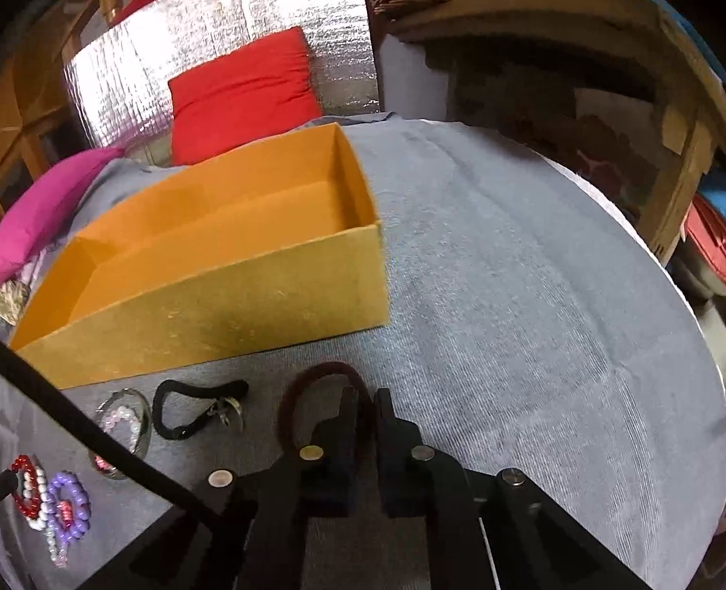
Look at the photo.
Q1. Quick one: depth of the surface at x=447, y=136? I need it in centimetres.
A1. Roughly 34.6 cm

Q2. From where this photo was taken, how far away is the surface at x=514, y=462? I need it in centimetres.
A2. Roughly 9.8 cm

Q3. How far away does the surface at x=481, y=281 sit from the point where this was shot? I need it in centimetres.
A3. Roughly 16.9 cm

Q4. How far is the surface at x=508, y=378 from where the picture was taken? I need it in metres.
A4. Roughly 0.126 m

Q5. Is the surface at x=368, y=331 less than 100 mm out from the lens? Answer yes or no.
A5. No

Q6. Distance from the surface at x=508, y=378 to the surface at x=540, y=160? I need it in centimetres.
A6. Roughly 33.5 cm

